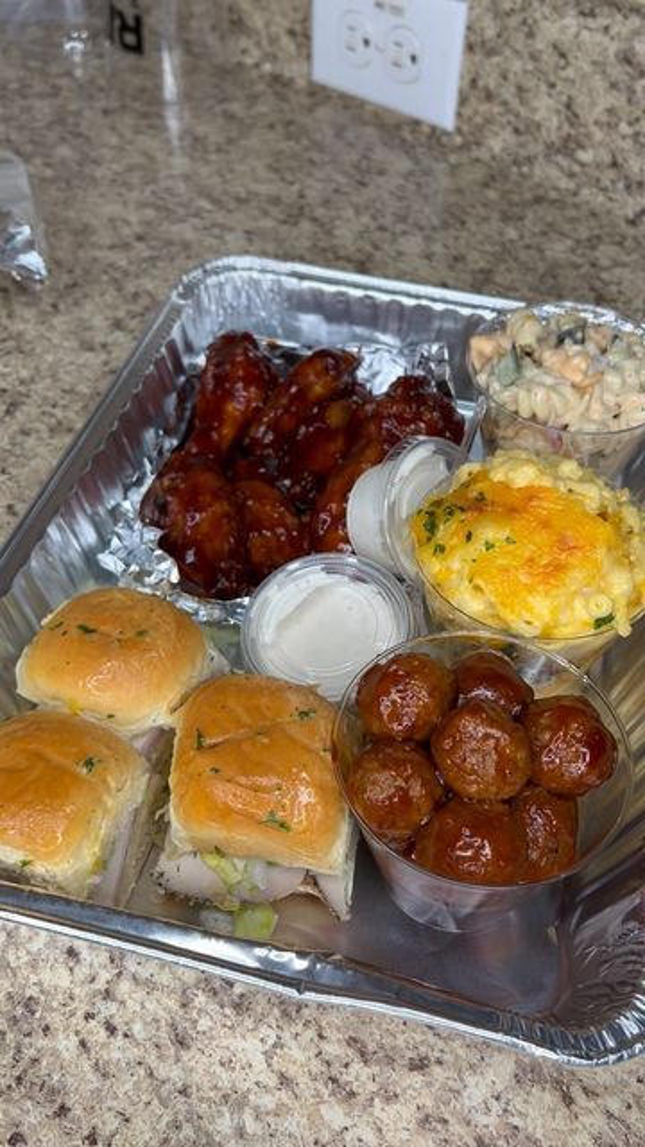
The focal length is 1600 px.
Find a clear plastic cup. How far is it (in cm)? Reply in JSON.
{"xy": [490, 898], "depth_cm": 49.7}
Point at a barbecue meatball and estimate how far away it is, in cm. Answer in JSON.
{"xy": [472, 843], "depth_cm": 47.8}
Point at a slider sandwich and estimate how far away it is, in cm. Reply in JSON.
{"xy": [257, 798], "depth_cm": 50.8}
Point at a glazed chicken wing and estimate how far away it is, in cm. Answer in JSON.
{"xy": [199, 526], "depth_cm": 61.9}
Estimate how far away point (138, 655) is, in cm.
54.5
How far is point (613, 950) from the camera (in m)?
0.506
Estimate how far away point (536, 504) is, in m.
0.554
